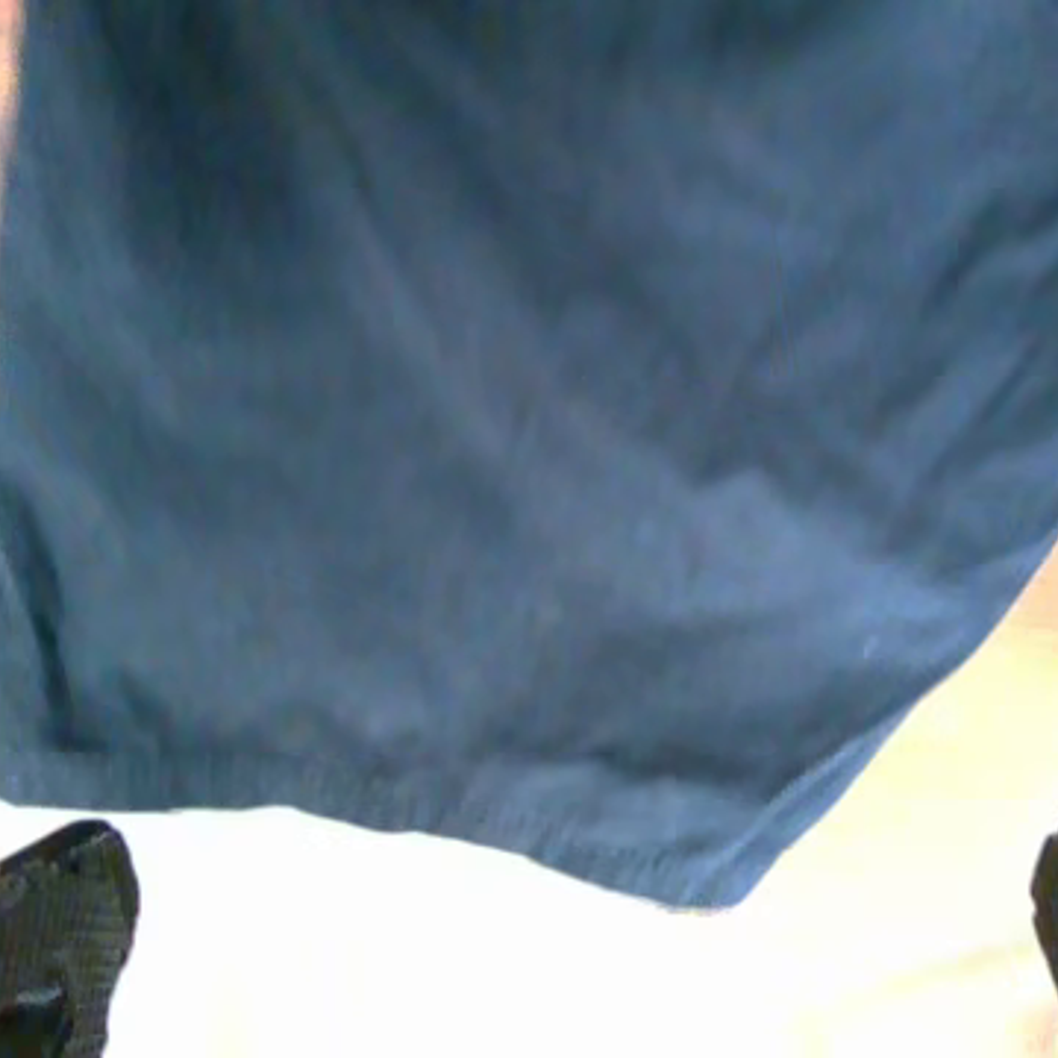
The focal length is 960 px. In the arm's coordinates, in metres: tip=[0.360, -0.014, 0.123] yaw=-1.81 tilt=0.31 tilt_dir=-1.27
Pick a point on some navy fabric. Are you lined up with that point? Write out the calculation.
Navy fabric: pixel (598, 339)
Going straight down, the gripper lands at: (429, 510)
Gap right in the image ≈ 0.040 m
Gap up in the image ≈ 0.038 m
Image right, in the arm's axes = (cos(yaw), sin(yaw)) = (cos(-1.81), sin(-1.81)) = (-0.237, -0.972)
Image up, in the arm's axes = (-sin(yaw), cos(yaw)) = (0.972, -0.237)
Move = gap right × image right + gap up × image up = 0.040 × (-0.237, -0.972) + 0.038 × (0.972, -0.237) = (0.027, -0.048) m
Target = tip + move = (0.360, -0.014) + (0.027, -0.048) = (0.387, -0.062) m
Length of the move = √(0.027² + (-0.048)²) = 0.055 m
Lined up (within 0.02 m)? 0.055 ≥ 0.02, so no
